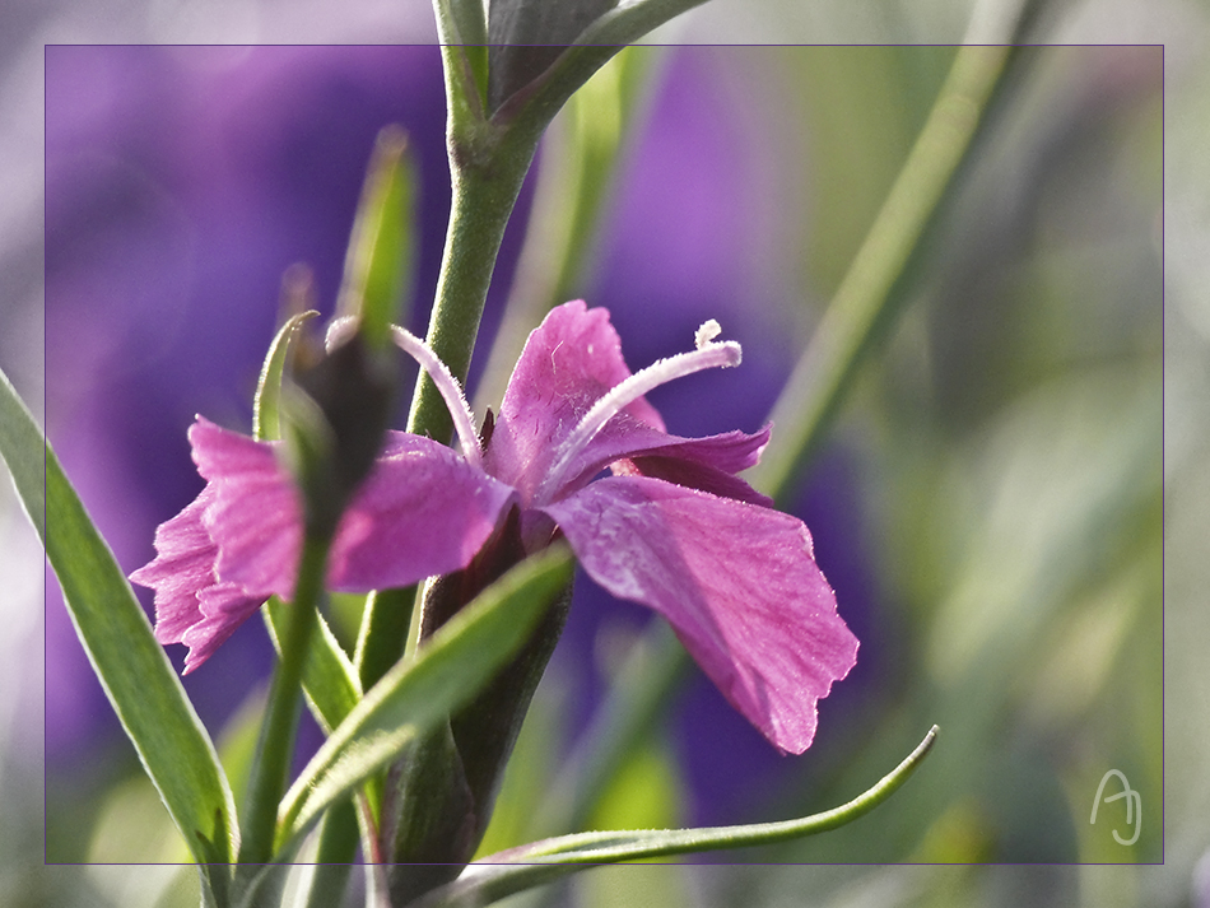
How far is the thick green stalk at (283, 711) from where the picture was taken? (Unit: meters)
about 0.072 m
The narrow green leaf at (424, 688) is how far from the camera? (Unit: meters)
about 0.074 m
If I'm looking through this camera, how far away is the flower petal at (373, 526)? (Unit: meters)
about 0.076 m
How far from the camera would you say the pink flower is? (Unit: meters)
about 0.086 m
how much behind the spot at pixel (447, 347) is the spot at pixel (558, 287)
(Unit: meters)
about 0.025 m
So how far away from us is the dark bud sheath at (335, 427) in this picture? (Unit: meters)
about 0.067 m
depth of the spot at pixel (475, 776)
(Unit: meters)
about 0.088 m
